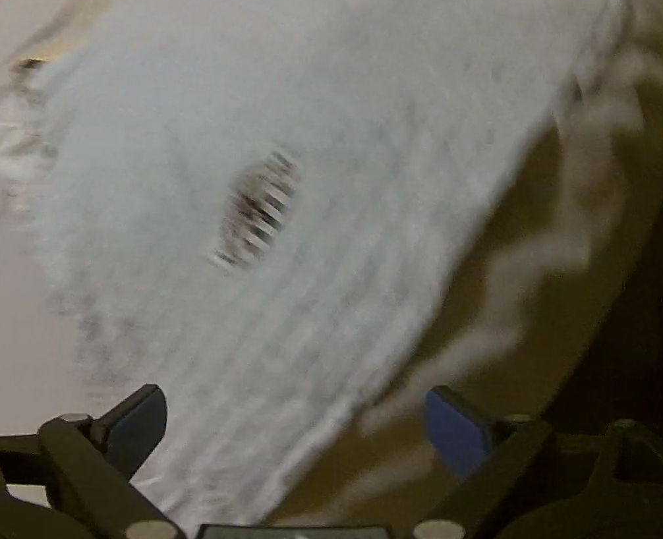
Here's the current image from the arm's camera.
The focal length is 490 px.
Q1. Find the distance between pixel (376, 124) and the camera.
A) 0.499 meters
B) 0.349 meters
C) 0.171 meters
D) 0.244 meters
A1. D

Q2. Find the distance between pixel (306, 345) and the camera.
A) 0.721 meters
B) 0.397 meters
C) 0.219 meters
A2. C

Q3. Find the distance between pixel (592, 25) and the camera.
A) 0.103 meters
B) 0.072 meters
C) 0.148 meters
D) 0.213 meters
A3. D

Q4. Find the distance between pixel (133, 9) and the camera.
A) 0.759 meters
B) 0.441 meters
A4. B

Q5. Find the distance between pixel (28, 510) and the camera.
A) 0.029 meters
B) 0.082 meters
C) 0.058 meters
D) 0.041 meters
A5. C

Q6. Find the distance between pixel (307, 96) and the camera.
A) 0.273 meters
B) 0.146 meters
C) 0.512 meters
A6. A

